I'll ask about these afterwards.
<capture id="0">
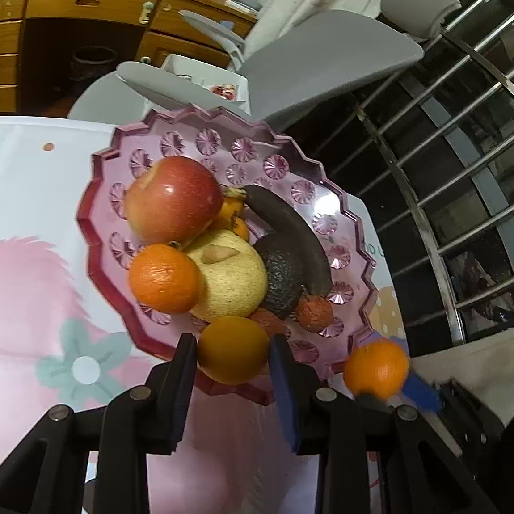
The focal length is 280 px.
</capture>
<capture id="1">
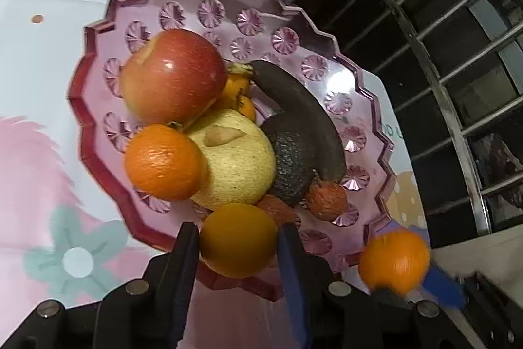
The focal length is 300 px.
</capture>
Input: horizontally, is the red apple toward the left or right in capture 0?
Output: Left.
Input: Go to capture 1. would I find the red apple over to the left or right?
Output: Left.
